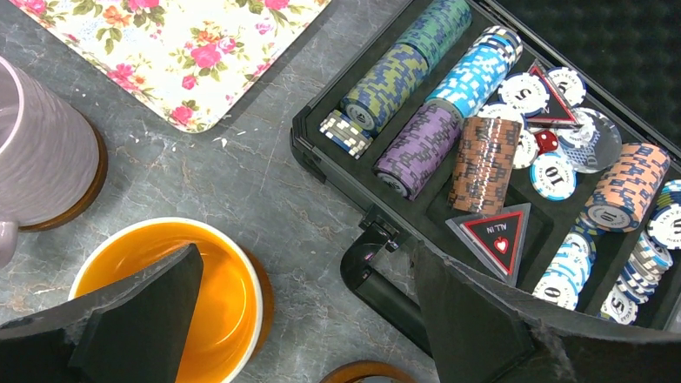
Question: Does the end effector need a leftward or rightward shift to align with the orange-lined mug?
Answer: left

Question: Does the end effector need a leftward or rightward shift to align with the coaster at pixel (357, 370)?
Answer: right

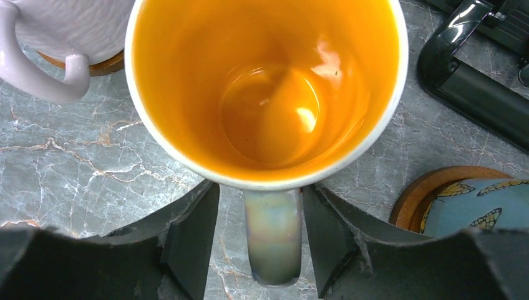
Question: Does the end effector need a leftward or rightward shift to align with the coaster at pixel (421, 192)?
Answer: right

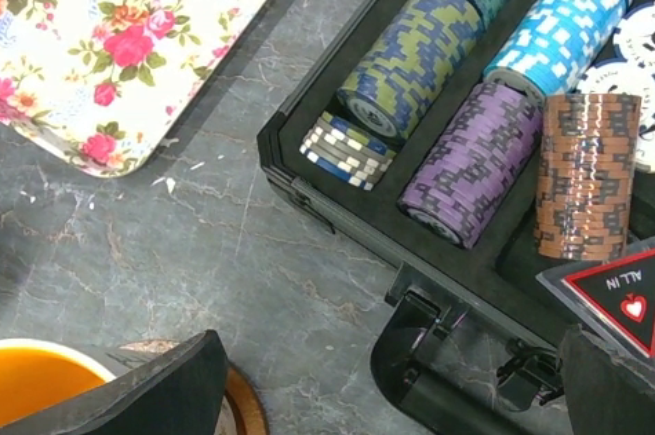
Question: Does the end effector need a leftward or rightward shift to align with the orange-inside cup?
Answer: left

